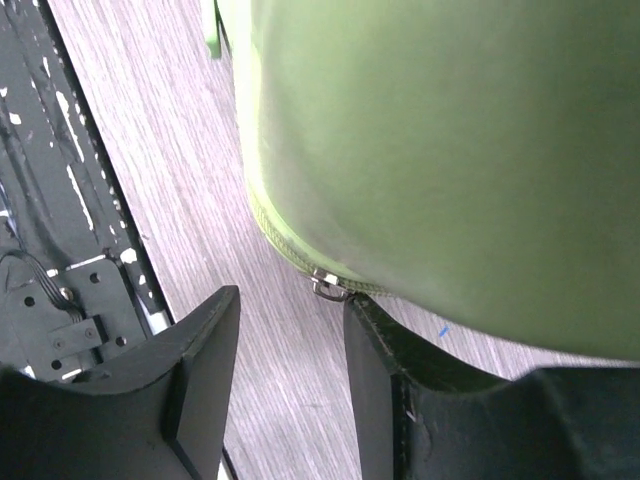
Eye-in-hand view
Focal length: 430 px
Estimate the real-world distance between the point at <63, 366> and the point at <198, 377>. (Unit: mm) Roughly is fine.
209 mm.

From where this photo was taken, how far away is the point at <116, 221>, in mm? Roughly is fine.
250 mm.

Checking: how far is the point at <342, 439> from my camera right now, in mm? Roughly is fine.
274 mm.

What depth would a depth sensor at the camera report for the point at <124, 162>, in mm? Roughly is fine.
248 mm.

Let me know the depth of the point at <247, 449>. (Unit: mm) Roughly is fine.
268 mm.

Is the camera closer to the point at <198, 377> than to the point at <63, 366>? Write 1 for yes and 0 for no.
1

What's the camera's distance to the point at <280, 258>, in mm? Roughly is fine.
262 mm.

